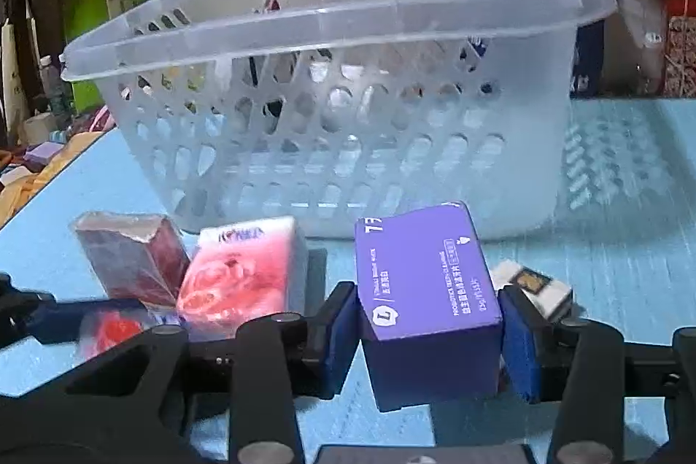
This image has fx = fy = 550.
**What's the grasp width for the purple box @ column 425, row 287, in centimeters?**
Just about 3.2 centimeters.

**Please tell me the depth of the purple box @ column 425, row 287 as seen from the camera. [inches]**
The depth is 5.3 inches.

